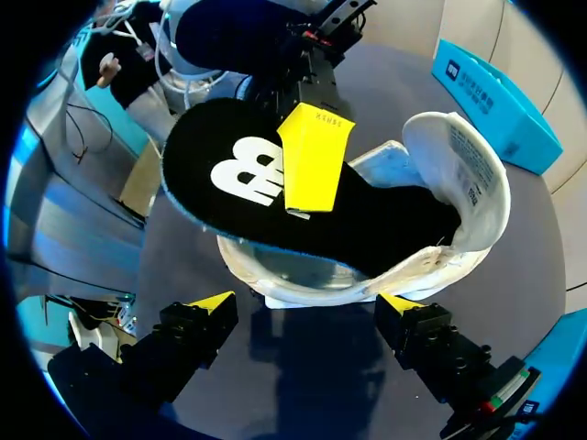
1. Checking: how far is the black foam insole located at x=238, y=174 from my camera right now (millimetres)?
69mm
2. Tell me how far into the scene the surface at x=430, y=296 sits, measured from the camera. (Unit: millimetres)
173mm
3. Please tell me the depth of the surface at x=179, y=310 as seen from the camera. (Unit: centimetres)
7cm
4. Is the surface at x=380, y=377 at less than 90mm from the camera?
no
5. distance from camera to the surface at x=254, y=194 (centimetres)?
7cm
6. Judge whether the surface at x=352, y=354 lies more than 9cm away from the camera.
yes
